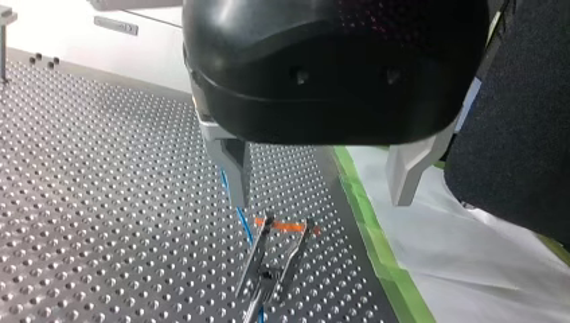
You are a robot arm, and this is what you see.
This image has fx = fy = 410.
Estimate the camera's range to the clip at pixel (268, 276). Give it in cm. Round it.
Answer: 25 centimeters
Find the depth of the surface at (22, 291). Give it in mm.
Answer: 331 millimeters
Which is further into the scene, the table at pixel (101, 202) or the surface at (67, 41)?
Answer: the surface at (67, 41)
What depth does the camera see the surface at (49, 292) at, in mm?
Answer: 338 millimeters
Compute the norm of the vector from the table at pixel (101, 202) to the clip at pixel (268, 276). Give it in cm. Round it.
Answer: 28 centimeters
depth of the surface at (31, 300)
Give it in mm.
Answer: 326 millimeters
